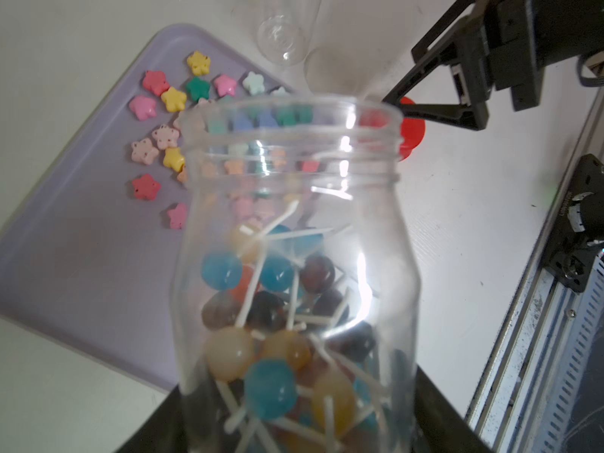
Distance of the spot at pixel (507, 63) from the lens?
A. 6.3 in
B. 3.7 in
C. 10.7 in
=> A
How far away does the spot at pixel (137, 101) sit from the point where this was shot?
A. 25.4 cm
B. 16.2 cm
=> A
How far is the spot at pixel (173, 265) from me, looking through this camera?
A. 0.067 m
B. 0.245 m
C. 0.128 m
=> B
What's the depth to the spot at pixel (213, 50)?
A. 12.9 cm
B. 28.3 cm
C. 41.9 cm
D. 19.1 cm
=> B
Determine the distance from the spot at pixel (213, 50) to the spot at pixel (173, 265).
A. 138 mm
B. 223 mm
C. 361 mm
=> B
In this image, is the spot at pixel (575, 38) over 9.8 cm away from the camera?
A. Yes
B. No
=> A
